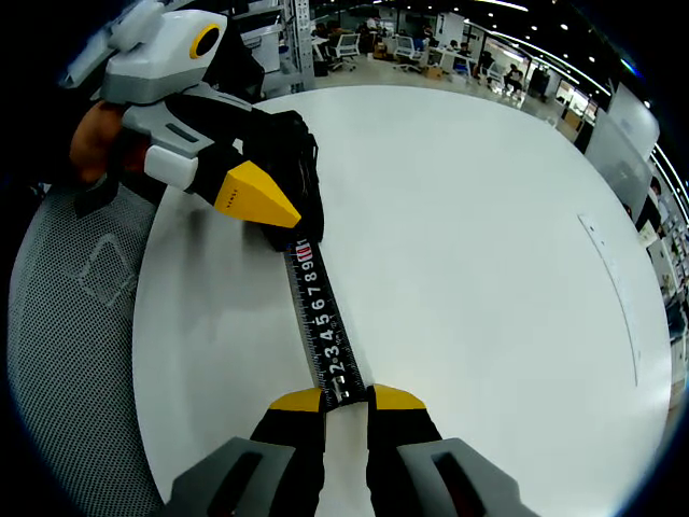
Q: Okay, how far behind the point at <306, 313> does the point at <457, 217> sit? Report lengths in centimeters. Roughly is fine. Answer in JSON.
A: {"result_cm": 6}
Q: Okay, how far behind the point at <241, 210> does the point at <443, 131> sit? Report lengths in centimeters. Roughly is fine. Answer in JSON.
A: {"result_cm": 16}
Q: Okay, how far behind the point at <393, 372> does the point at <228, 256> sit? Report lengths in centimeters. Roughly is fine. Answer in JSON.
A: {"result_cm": 4}
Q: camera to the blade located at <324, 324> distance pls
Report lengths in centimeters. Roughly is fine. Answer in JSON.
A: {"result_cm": 12}
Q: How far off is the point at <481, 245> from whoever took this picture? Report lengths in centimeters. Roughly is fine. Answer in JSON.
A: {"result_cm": 18}
